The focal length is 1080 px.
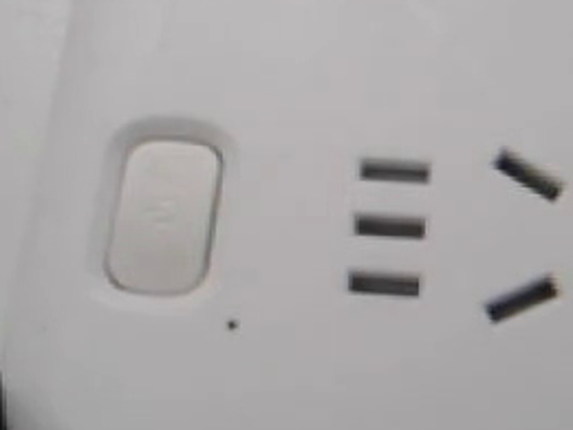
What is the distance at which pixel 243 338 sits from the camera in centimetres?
11.2

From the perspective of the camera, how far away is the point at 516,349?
4.25 inches

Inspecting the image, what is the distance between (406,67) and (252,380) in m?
0.039

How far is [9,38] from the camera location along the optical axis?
16.4 cm

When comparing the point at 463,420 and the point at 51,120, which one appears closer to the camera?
the point at 463,420

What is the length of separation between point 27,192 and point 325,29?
55mm

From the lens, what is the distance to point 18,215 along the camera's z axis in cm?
15.4

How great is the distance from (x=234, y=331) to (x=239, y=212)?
0.52 inches

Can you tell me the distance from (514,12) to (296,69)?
0.025 m

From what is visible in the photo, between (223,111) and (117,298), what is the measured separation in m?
0.024

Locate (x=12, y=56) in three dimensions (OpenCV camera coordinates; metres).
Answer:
(-0.041, -0.024, 0.163)

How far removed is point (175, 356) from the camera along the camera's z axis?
113 mm

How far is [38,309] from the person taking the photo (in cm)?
11.7

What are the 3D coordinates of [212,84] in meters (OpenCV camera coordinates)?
(-0.008, -0.015, 0.123)

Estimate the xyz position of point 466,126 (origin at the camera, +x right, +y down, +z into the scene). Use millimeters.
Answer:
(20, -10, 117)

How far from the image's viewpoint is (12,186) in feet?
0.510

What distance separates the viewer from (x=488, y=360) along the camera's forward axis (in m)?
0.108

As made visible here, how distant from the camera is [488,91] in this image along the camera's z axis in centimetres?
11.8
